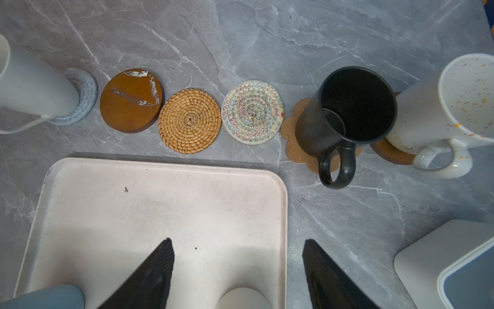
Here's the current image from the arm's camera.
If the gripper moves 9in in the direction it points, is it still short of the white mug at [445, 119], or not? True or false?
False

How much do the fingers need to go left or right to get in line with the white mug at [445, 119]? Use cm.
Right: 20.9cm

